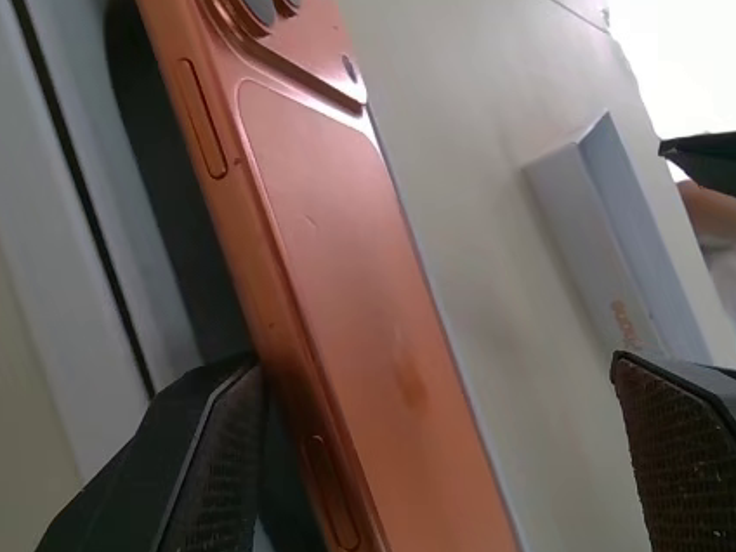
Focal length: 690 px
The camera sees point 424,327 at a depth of 0.16 m.
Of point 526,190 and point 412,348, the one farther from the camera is point 526,190.
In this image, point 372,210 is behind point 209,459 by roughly 0.08 m.
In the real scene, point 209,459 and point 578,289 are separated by 0.30 m, point to point.
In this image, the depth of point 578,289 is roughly 0.34 m.
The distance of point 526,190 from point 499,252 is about 0.07 m.
